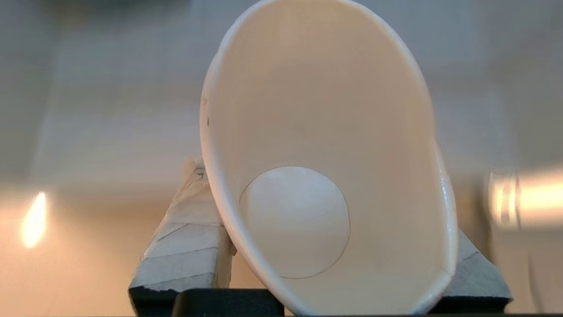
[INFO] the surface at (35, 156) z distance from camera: 26.6cm
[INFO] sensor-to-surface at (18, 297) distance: 23.3cm
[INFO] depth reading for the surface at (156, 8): 22.7cm
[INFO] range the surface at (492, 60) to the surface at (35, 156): 36.0cm
